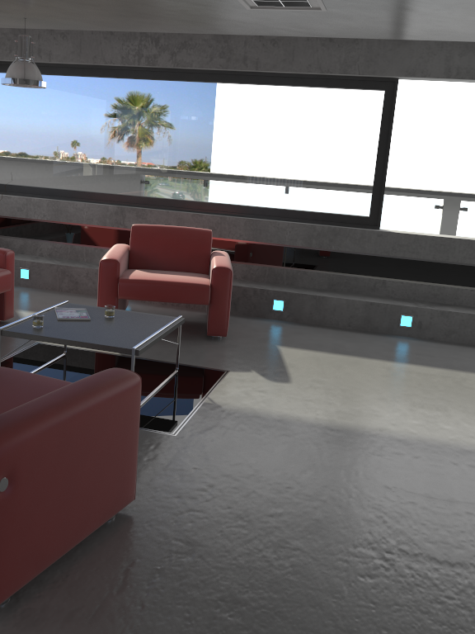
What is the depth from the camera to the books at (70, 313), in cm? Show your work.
Edge pixels: (55, 314), (89, 314)
True span across the line of sight ≈ 24.2 cm
Apparent span = 89 - 55 = 34 px
Focal length ≈ 730 px
Depth = focal length × true span / apparent span = 730 × 24.2 / 34 = 519.6 cm
